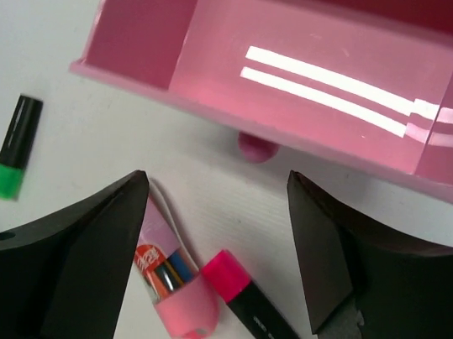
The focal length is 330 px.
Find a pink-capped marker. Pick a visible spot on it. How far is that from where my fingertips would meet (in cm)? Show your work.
Where the fingertips would meet: at (217, 179), depth ≈ 14.9 cm
Pink-capped marker: at (244, 293), depth ≈ 24.6 cm
Ahead = object depth - fingertip depth = 24.6 - 14.9 = 9.7 cm
Right of the fingertips ≈ 1.6 cm
Down from the fingertips ≈ 9.7 cm
Total distance = sqrt(ahead^2 + right^2 + down^2) = sqrt(9.7^2 + 1.6^2 + 9.7^2) = 13.8 cm
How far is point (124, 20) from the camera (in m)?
0.15
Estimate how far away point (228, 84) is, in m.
0.19
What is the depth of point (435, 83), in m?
0.16
